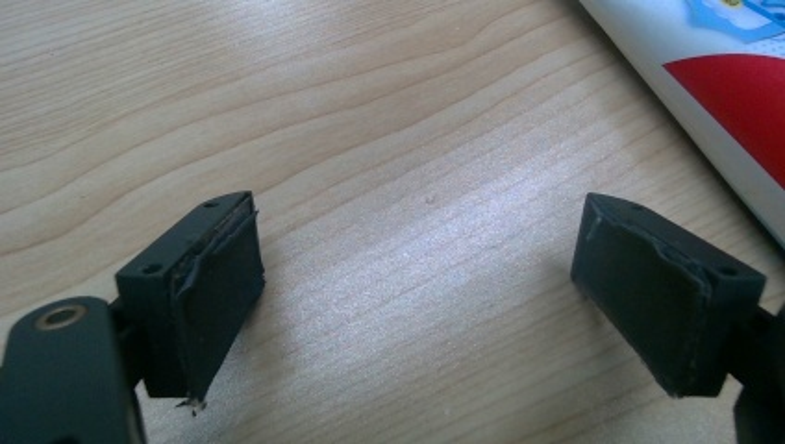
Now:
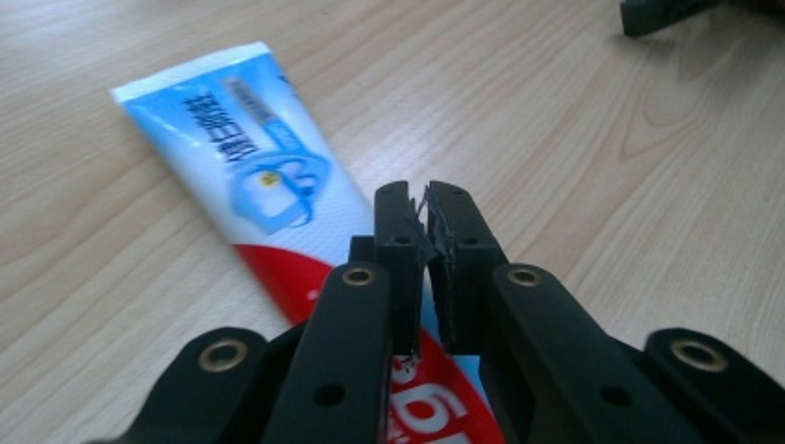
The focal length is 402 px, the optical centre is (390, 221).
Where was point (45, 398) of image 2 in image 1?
[457, 165]
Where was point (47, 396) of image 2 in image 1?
[459, 164]
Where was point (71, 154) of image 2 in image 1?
out of view
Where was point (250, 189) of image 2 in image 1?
[712, 6]
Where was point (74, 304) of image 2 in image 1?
[478, 99]
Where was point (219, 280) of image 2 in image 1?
[609, 115]
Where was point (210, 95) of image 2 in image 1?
out of view
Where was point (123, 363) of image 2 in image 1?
[521, 158]
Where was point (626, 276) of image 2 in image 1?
out of view
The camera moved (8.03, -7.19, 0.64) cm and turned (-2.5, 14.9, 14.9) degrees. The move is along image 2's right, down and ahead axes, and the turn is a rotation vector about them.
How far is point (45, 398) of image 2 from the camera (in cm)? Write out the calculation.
In image 1: (457, 165)
Lens distortion: small
Without the rotation = (457, 165) rotated by (2.5, -14.9, -14.9) degrees = (334, 146)
Disparity in x = 334 − 45 = 289 px
Pixels from centre = 334 − 390 = -56 px
Depth = (focal length × move right − pixels from centre × move ahead) ÷ disparity = (402 × 8.03 − (-56) × 0.64) ÷ 289 = (3228.06 − (-35.84)) ÷ 289 = 3263.9 ÷ 289 = 11.3 cm
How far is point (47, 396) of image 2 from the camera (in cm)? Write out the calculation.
In image 1: (459, 164)
Lens distortion: small
Without the rotation = (459, 164) rotated by (2.5, -14.9, -14.9) degrees = (336, 144)
Disparity in x = 336 − 47 = 289 px
Pixels from centre = 336 − 390 = -54 px
Depth = (focal length × move right − pixels from centre × move ahead) ÷ disparity = (402 × 8.03 − (-54) × 0.64) ÷ 289 = (3228.06 − (-34.56)) ÷ 289 = 3262.62 ÷ 289 = 11.3 cm
